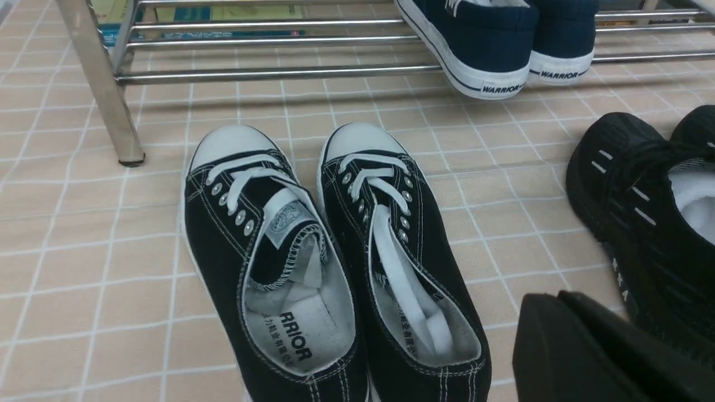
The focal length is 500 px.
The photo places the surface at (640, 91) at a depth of 0.60m.
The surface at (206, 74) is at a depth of 0.46m.
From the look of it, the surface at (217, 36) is 0.53m from the camera.
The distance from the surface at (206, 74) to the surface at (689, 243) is 0.40m.
